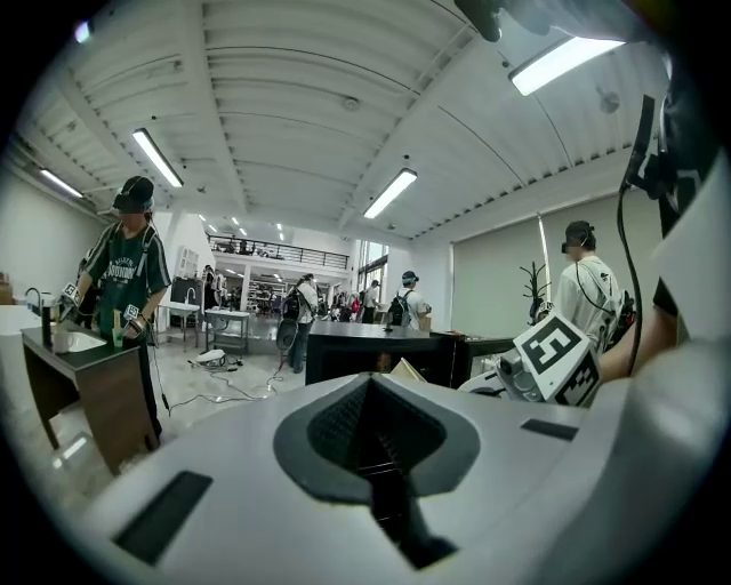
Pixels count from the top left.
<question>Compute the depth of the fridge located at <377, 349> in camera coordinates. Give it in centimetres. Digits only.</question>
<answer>36.5</answer>
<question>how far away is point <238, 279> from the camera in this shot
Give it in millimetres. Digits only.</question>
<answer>4183</answer>
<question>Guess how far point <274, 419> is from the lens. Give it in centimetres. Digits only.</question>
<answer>6.1</answer>
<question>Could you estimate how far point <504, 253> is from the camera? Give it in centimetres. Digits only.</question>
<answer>219.4</answer>
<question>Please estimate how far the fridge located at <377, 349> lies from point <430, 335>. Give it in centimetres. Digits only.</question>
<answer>17.2</answer>
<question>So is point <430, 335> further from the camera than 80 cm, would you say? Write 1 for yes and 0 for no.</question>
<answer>0</answer>
